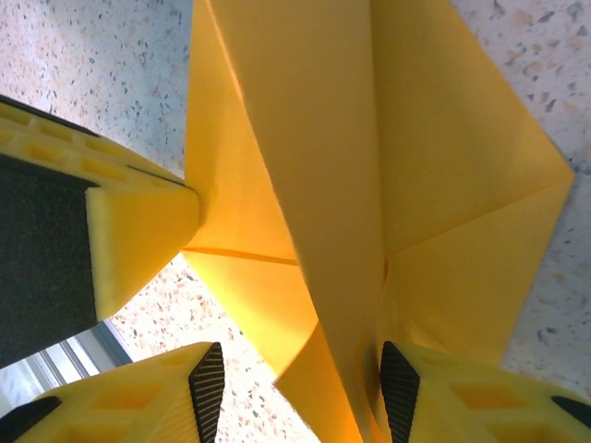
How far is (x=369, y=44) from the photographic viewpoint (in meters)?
0.095

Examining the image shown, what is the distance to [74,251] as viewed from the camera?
7.7 cm

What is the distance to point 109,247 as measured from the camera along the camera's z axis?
0.263ft

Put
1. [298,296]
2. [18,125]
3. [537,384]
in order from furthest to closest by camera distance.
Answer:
1. [298,296]
2. [18,125]
3. [537,384]

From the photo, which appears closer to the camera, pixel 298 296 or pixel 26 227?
pixel 26 227

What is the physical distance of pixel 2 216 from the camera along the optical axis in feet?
0.220

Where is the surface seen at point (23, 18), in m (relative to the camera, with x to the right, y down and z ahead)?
(-0.150, -0.113, 0.197)

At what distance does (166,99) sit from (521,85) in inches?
4.94

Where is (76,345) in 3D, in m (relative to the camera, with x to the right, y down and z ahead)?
(-0.136, 0.074, 0.220)

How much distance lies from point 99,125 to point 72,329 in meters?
0.124

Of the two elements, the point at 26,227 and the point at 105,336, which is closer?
the point at 26,227

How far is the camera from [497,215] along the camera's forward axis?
92 millimetres

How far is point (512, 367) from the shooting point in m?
0.095

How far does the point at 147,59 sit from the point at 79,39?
5.2 cm

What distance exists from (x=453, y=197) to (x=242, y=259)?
0.229ft

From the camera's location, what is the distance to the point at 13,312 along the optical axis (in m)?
0.076

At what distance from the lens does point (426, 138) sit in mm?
98

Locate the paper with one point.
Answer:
[314, 138]
